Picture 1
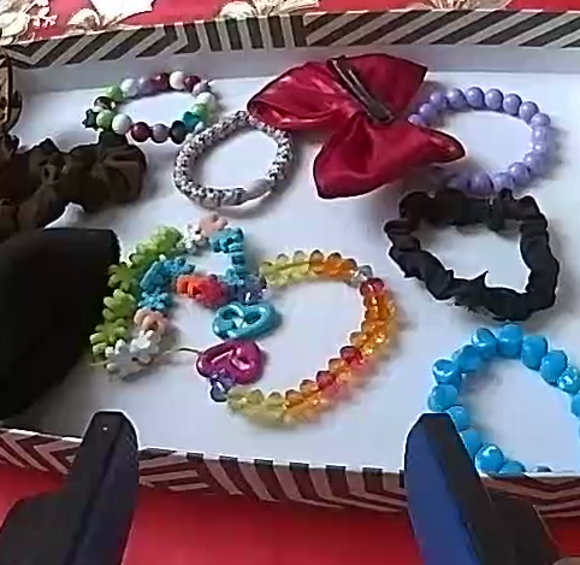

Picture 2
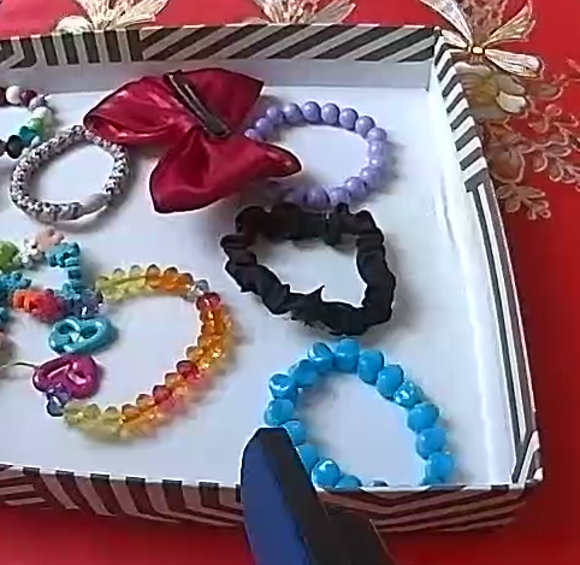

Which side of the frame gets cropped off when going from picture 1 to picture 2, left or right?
left
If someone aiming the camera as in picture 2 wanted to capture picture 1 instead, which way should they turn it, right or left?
left
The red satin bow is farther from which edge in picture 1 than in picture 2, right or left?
left
